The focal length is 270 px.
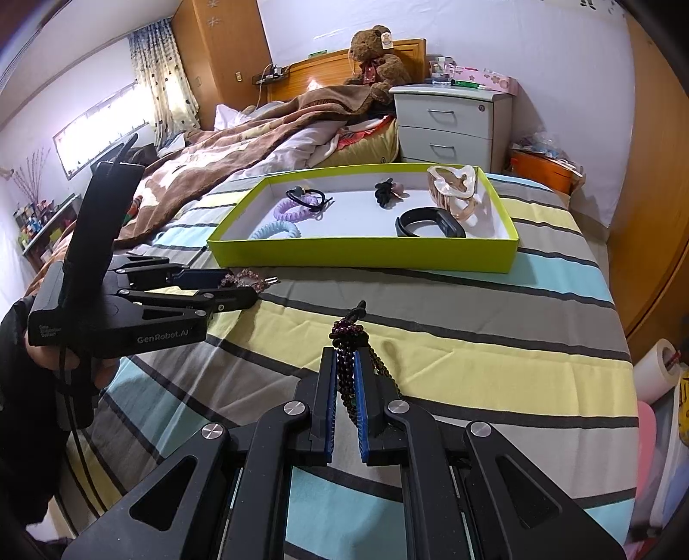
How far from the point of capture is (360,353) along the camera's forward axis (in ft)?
0.375

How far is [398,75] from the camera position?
0.869 meters

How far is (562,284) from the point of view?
6.56 inches

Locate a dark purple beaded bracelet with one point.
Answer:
[348, 340]

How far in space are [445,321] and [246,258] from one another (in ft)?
0.594

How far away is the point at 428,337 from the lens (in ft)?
0.537

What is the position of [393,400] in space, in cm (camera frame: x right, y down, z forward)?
(1.7, 3.8, 8.5)

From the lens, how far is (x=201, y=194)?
0.611 meters

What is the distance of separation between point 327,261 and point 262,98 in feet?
7.634

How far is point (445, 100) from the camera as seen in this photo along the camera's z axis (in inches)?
27.61

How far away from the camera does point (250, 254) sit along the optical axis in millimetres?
232

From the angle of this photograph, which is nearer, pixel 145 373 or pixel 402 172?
pixel 145 373

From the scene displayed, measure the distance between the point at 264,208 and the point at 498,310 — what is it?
0.961 feet

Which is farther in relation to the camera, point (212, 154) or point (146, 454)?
point (212, 154)

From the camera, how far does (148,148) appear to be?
174.0cm

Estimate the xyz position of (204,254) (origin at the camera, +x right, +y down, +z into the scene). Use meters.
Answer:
(-0.163, -0.041, 0.281)

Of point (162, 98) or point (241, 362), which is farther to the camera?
point (162, 98)

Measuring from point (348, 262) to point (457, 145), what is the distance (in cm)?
87.5
